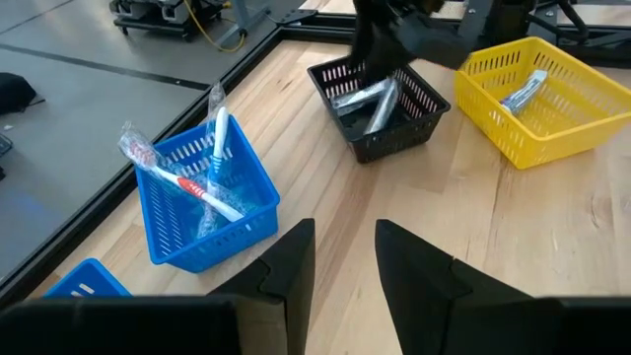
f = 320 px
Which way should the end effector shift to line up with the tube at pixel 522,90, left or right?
Right
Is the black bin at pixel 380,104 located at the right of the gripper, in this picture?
Yes
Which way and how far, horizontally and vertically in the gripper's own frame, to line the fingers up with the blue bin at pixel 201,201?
12.7 cm left; 7.3 cm down
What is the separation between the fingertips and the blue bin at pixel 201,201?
24.4 cm
